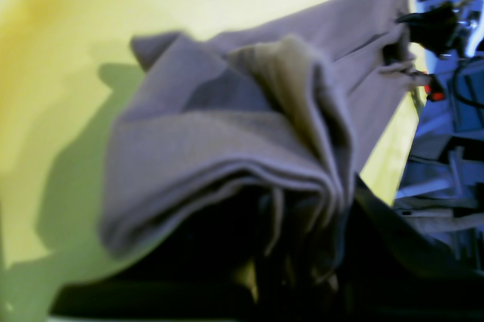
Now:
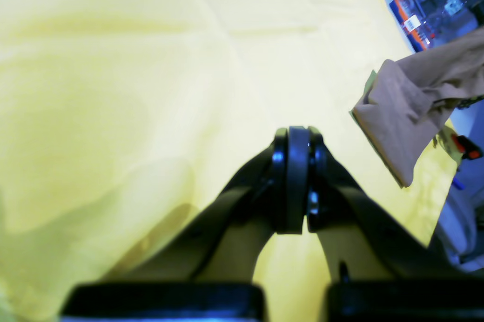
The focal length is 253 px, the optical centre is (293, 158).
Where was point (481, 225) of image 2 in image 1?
[411, 158]
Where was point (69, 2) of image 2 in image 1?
out of view
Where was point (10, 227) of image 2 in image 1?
out of view
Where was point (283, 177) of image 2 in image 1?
moved
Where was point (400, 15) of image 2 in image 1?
out of view
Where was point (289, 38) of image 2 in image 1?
out of view
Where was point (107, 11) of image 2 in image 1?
out of view
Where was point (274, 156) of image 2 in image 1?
moved
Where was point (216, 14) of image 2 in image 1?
out of view
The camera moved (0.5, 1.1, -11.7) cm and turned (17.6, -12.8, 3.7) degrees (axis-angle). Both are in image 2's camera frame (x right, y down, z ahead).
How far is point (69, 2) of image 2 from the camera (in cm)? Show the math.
In image 1: out of view, so can't triangulate
Depth by eye ~ 17.8 cm
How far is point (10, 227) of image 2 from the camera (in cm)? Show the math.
In image 1: out of view, so can't triangulate
Depth by eye ~ 12.7 cm
